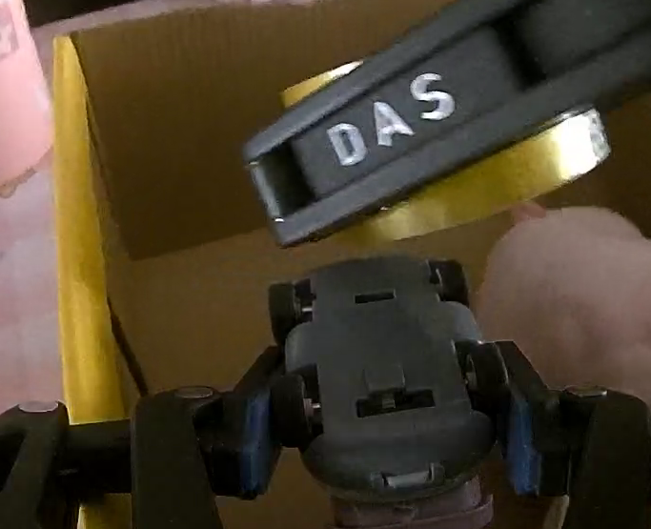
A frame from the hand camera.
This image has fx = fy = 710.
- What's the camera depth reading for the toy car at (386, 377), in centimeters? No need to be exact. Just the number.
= 12
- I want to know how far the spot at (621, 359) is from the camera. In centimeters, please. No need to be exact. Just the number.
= 19
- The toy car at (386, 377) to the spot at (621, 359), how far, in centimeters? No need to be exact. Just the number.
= 9
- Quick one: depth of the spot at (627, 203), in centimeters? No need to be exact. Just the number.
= 32
